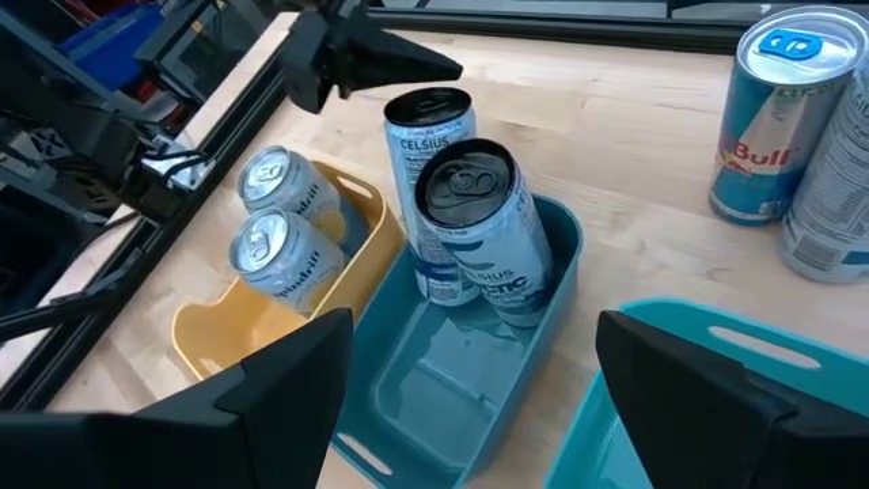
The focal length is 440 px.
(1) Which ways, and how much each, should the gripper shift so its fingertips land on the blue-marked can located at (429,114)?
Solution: 1.5 cm left / 3.8 cm up / 17.5 cm forward
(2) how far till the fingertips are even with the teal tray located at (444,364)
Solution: 19.8 cm
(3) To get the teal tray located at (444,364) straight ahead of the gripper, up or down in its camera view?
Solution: down
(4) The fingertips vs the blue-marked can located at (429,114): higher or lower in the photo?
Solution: lower
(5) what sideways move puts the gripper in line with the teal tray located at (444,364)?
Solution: 0.4 cm left
